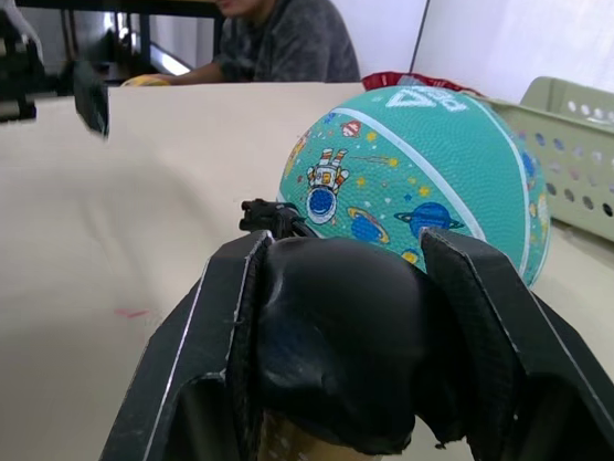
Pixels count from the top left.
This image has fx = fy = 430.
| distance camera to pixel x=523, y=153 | 0.240 metres |
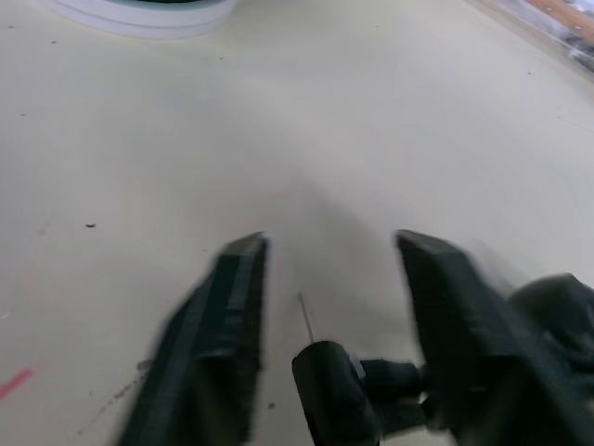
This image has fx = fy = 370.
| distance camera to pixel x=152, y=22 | 0.172 metres |
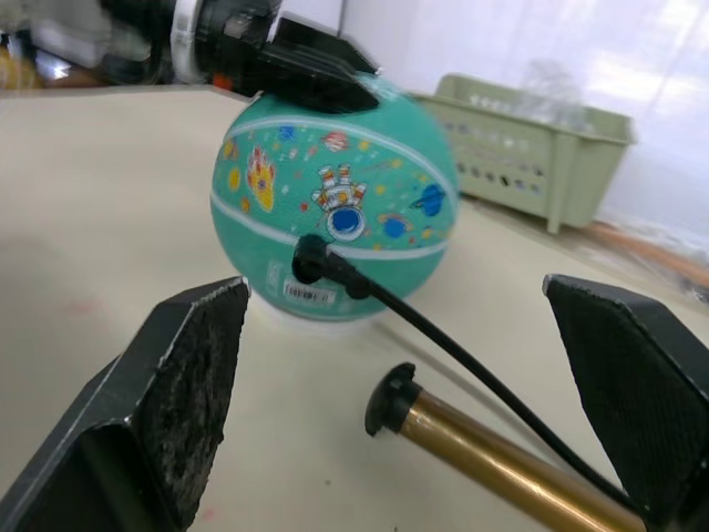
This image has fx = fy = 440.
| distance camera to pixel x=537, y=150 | 0.496 metres |
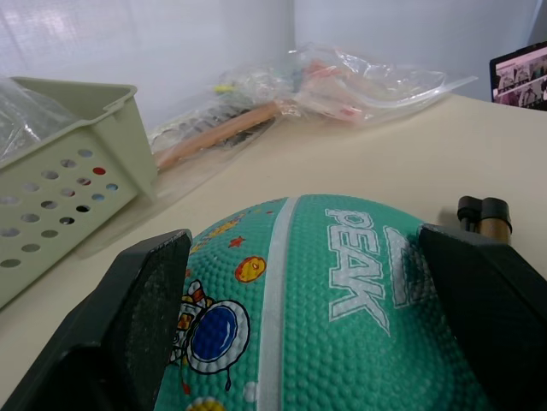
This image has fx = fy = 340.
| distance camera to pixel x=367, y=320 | 0.073 metres |
